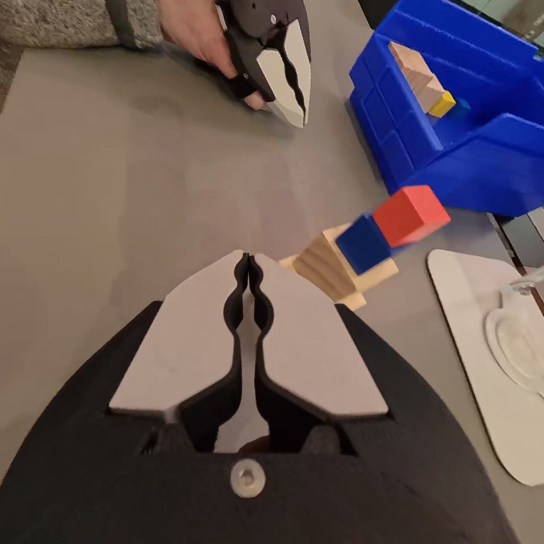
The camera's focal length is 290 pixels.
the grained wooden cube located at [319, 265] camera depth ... 18.2 centimeters.
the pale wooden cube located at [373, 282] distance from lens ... 17.0 centimeters.
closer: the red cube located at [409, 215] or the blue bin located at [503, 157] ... The red cube.
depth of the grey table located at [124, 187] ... 22.8 centimeters.
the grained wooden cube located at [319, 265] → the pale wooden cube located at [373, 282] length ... 3.1 centimeters.
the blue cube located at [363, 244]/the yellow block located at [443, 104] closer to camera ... The blue cube.
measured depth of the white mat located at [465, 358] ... 30.0 centimeters.
